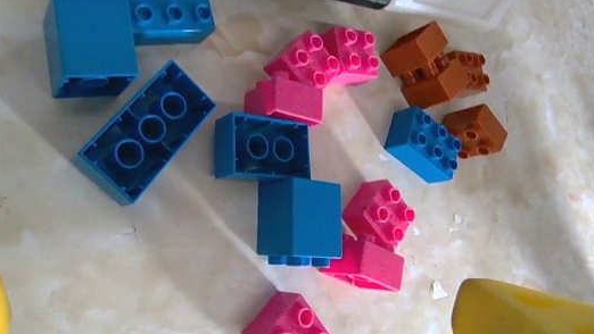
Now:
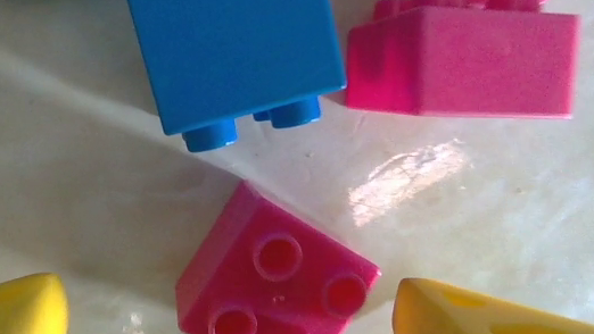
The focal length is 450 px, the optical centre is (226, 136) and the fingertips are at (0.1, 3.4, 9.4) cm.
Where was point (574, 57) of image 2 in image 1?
[402, 270]
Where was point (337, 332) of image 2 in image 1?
out of view
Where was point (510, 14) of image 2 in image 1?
[387, 250]
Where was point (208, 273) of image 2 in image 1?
[276, 320]
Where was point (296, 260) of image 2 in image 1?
[311, 321]
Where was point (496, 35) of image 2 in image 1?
[382, 256]
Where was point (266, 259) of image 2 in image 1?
[302, 317]
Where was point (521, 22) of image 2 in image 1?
[389, 254]
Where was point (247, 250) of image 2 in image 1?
[296, 311]
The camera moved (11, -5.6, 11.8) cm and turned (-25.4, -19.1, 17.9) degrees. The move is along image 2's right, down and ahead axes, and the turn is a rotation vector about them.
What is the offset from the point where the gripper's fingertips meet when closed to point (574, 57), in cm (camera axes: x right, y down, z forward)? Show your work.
In image 1: (402, 270)
Lens distortion: too large to triangulate
Estimated depth ≈ 8.1 cm
Right of the camera = (x - centre x) · depth / focal length = (574 - 226) · 8.1 / 450 = 6.3 cm
Down from the camera = (y - centre y) · depth / focal length = (57 - 136) · 8.1 / 450 = -1.4 cm
From the fingertips = (right, down, depth) - fingertips = (6.3, -1.4, 8.1) - (0.1, 3.4, 9.4) = (6.2, -4.8, -1.3) cm
If I closed now, would that point be between the fingertips? no
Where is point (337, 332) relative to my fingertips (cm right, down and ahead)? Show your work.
In image 1: out of view, so can't triangulate
Estimated depth ≈ 9.1 cm
Right of the camera = (x - centre x) · depth / focal length = (337 - 226) · 9.1 / 450 = 2.2 cm
Down from the camera = (y - centre y) · depth / focal length = (332 - 136) · 9.1 / 450 = 4.0 cm
From the fingertips = (right, down, depth) - fingertips = (2.2, 4.0, 9.1) - (0.1, 3.4, 9.4) = (2.1, 0.6, -0.3) cm
If I closed now, would that point be between the fingertips? maybe
